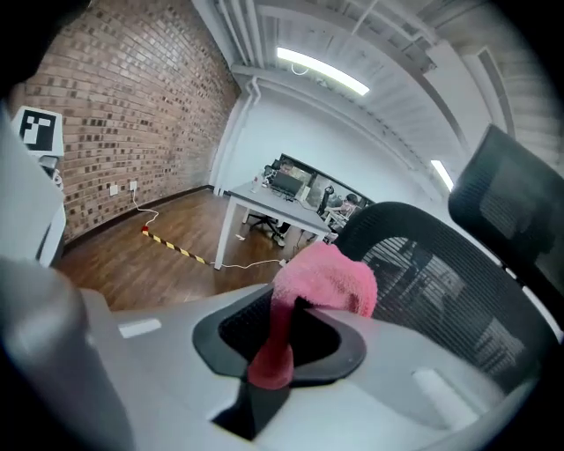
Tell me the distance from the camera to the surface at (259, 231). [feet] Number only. 6.7
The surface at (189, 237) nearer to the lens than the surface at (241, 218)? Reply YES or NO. YES.
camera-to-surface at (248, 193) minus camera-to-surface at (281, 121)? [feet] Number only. -4.1
